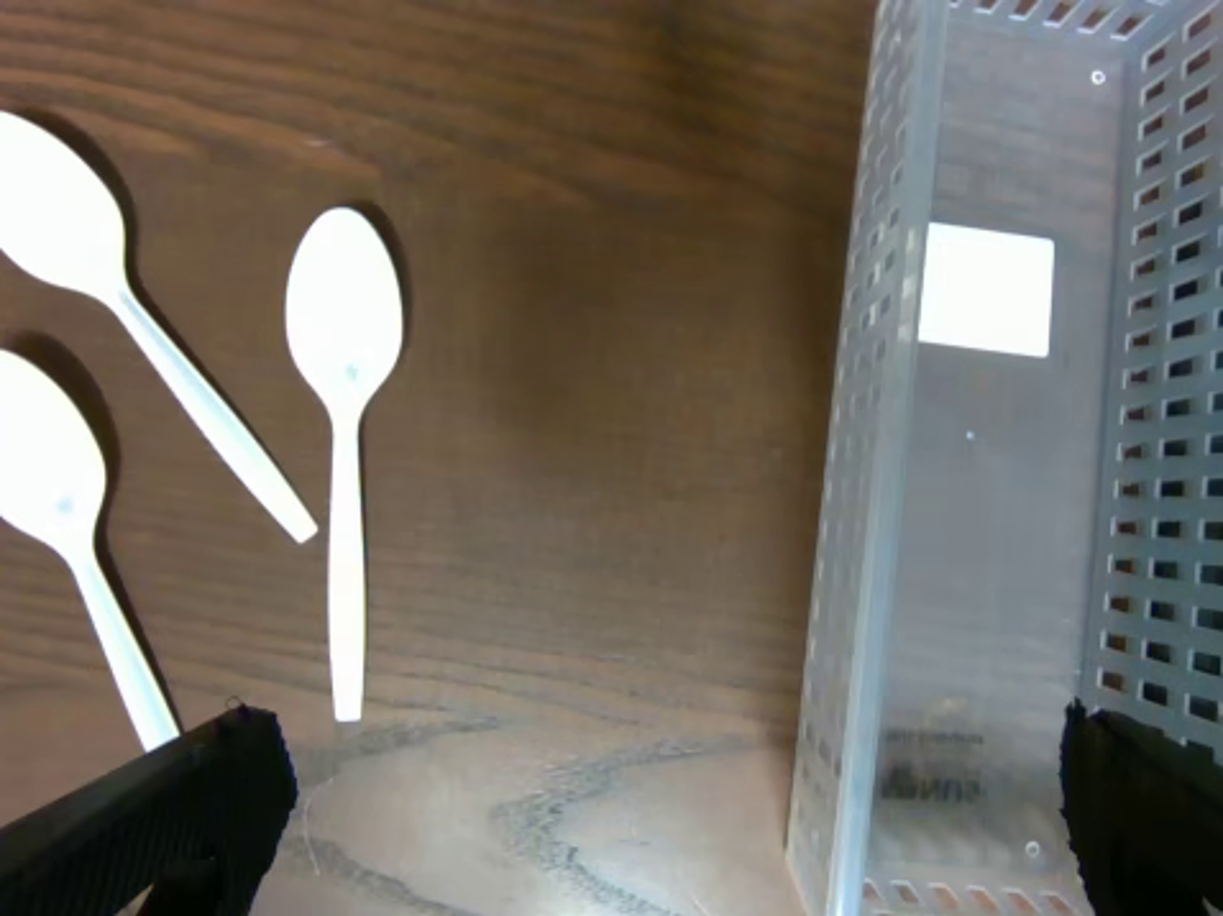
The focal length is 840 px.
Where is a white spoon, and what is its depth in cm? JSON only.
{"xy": [344, 315], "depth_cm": 28.2}
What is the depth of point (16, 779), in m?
0.264
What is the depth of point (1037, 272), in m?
0.312
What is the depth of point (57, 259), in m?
0.272
